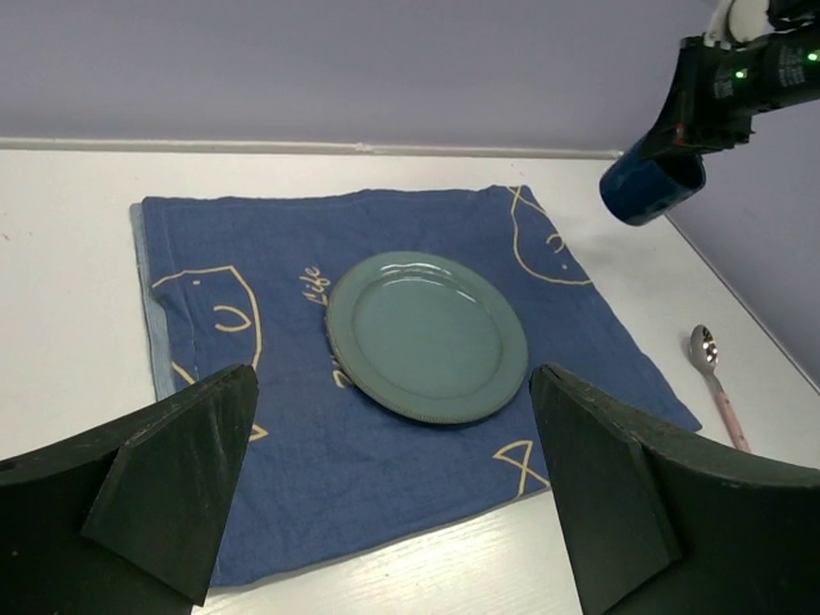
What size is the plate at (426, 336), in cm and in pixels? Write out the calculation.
True size ≈ 21.6 cm
Edge pixels: (342, 278), (511, 397)
Apparent size = √((511 - 342)² + (397 - 278)²) = 207 px
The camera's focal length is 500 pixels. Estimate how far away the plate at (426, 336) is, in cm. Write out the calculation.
Distance from the camera = focal length × true size / apparent size = 500 × 21.6 / 207 = 52.2 cm
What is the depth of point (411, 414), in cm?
46.1
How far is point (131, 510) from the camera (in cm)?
8.4
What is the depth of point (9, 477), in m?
0.068
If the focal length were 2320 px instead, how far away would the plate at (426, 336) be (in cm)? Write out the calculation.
Distance from the camera = focal length × true size / apparent size = 2320 × 21.6 / 207 = 242.1 cm
